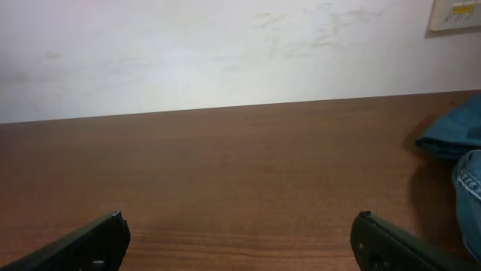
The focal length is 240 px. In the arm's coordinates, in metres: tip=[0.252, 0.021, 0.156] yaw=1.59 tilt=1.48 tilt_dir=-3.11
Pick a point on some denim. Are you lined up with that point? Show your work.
Denim: pixel (449, 139)
Where the gripper would land, going straight down: below the image
Offset right in the image: about 0.274 m
Offset up in the image: about 0.219 m
Image right, in the arm's axes = (cos(yaw), sin(yaw)) = (cos(1.59), sin(1.59)) = (-0.019, 1.000)
Image up, in the arm's axes = (-sin(yaw), cos(yaw)) = (-1.000, -0.019)
Move = offset right * image right + offset up * image up = 0.274 * (-0.019, 1.000) + 0.219 * (-1.000, -0.019) = (-0.224, 0.270) m
New position = tip + move = (0.252, 0.021) + (-0.224, 0.270) = (0.028, 0.291) m
Length of the move = sqrt((-0.224)^2 + 0.270^2) = 0.351 m
Lined up (within 0.02 m)? 0.351 >= 0.02, so no
